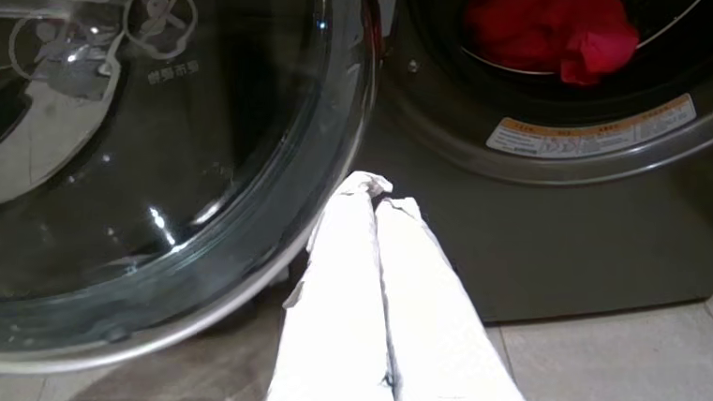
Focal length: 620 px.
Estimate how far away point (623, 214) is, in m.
0.758
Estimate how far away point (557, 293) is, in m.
0.860
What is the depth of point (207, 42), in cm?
44.1
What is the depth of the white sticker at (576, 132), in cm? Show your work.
Physical size ≈ 24.1 cm
Edges: (486, 145), (695, 117)
Apparent size = √((695 − 486)² + (145 − 117)²) = 211 px
Depth = focal length × physical size ÷ apparent size = 620 × 24.1 ÷ 211 = 70.8 cm
